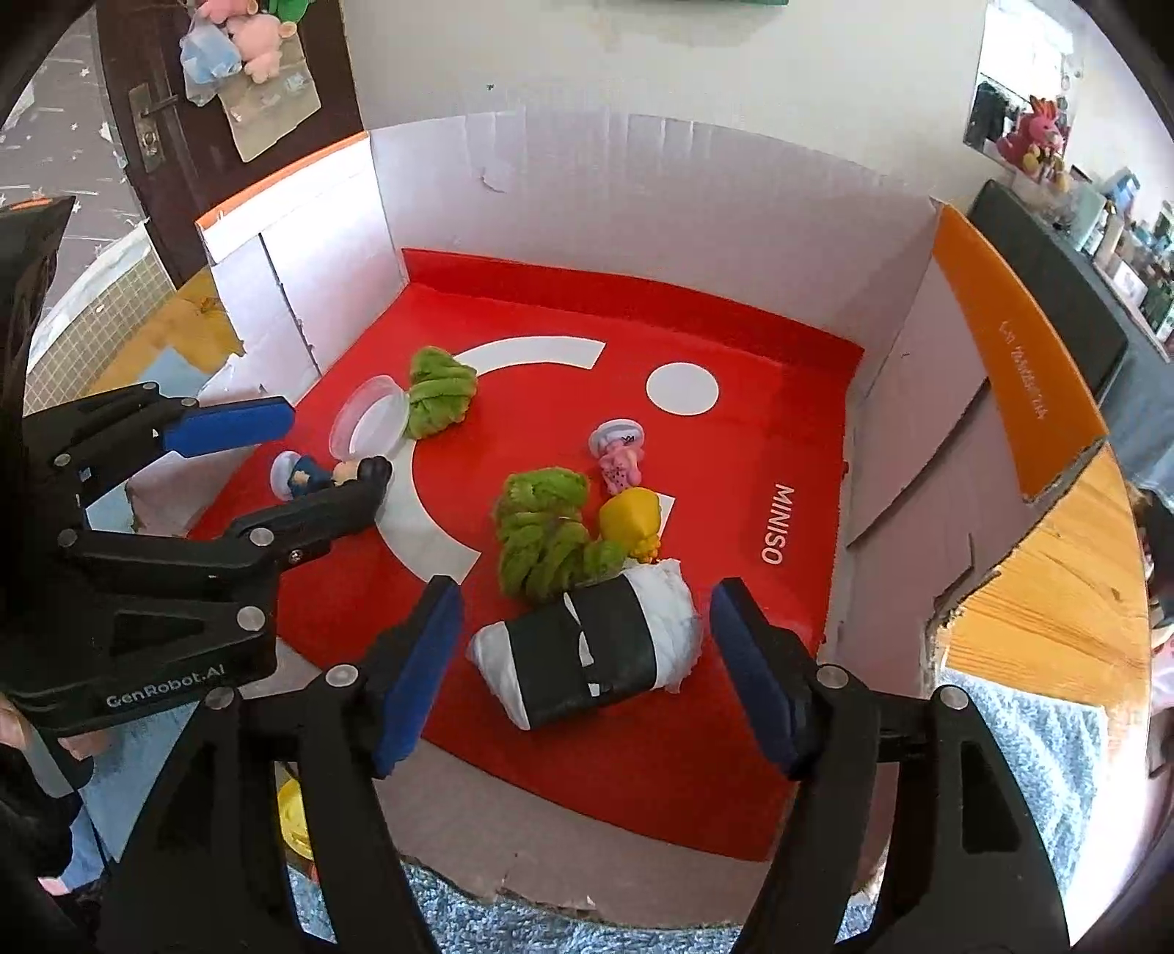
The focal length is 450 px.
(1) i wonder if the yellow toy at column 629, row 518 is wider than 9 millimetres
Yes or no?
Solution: yes
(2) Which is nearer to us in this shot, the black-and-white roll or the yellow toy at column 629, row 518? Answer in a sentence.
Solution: It looks like the black-and-white roll is nearer.
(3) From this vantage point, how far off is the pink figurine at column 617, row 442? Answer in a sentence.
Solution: I'd say 162 millimetres.
